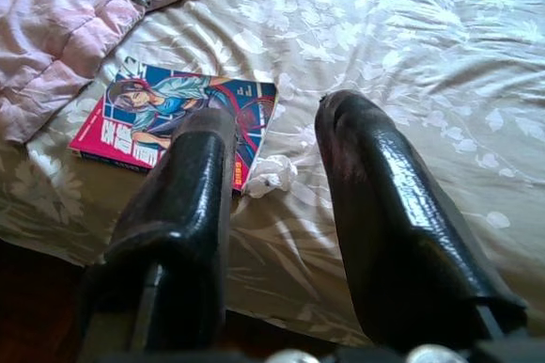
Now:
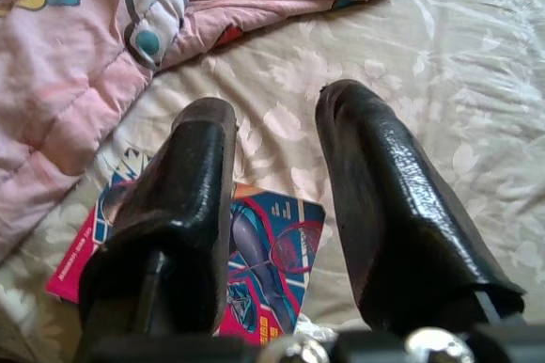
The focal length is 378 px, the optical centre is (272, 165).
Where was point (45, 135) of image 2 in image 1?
[63, 47]
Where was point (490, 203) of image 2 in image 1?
[409, 88]
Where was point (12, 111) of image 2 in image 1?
[38, 27]
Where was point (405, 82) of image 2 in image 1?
[347, 12]
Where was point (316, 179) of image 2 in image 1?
[273, 76]
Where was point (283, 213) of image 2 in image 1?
[246, 92]
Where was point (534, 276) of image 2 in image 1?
[439, 132]
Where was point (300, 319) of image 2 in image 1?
[258, 156]
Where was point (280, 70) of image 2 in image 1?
[247, 7]
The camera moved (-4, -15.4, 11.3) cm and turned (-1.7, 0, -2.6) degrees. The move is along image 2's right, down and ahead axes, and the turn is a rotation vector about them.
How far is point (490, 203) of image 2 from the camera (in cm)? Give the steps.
Same point in image 1: (409, 88)
Lens distortion: small
Without the rotation = (409, 88) rotated by (1.7, 0, 2.6) degrees = (413, 83)
Shift in y = 83 − 203 = -120 px
Pixels from centre = 83 − 165 = -82 px
Depth = (focal length × move down − pixels from centre × move ahead) ÷ shift = (378 × (-15.4) − (-82) × 11.3) ÷ (-120) = (-5821.2 − (-926.6)) ÷ (-120) = -4894.6 ÷ (-120) = 40.8 cm
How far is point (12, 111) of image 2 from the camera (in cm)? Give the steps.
Same point in image 1: (38, 27)
Lens distortion: small
Without the rotation = (38, 27) rotated by (1.7, 0, 2.6) degrees = (42, 3)
Shift in y = 3 − 111 = -108 px
Pixels from centre = 3 − 165 = -162 px
Depth = (focal length × move down − pixels from centre × move ahead) ÷ shift = (378 × (-15.4) − (-162) × 11.3) ÷ (-108) = (-5821.2 − (-1830.6)) ÷ (-108) = -3990.6 ÷ (-108) = 36.9 cm
